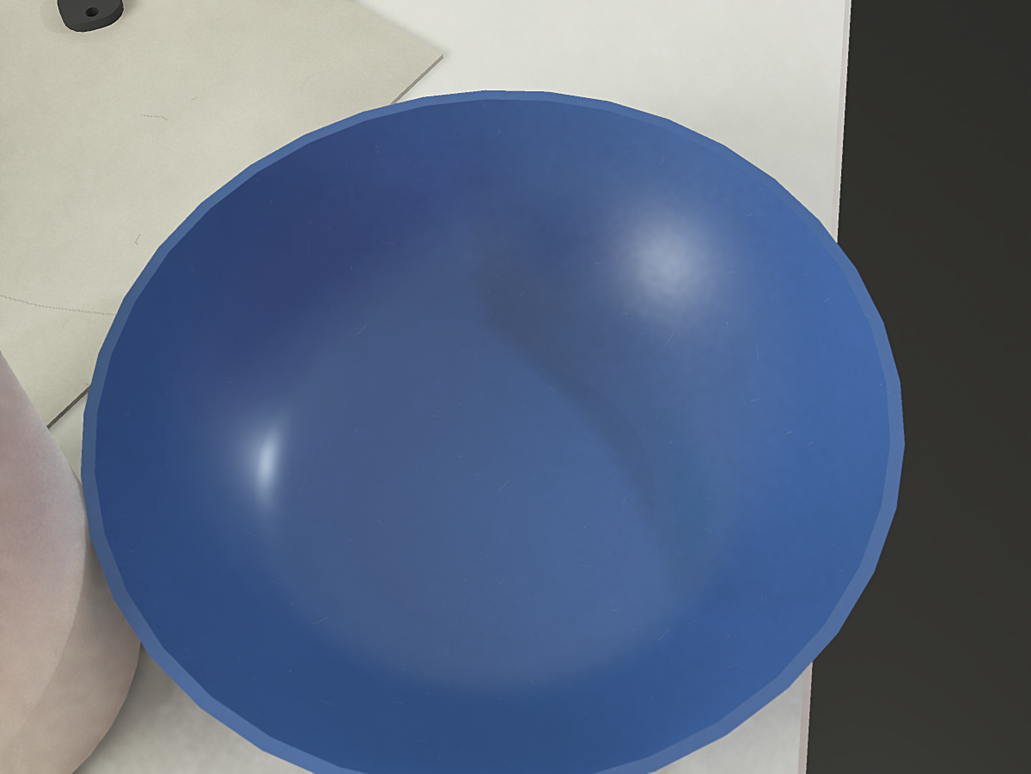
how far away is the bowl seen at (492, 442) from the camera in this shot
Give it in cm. 37.8 cm.
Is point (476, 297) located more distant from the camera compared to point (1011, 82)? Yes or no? No.
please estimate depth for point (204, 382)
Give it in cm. 36.5 cm.
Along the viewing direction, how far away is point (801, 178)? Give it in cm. 42.2 cm.
